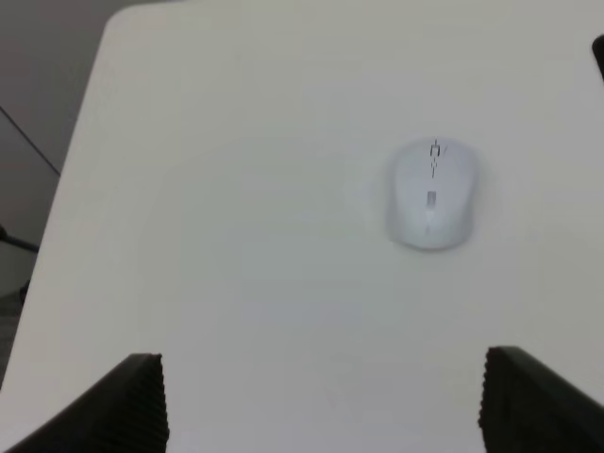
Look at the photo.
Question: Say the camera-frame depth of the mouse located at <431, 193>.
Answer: approx. 44.1 centimetres

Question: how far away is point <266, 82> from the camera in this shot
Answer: approx. 54.2 centimetres

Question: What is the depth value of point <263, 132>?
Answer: approx. 51.0 centimetres

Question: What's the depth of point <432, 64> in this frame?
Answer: approx. 52.9 centimetres

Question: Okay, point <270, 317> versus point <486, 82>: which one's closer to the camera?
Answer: point <270, 317>

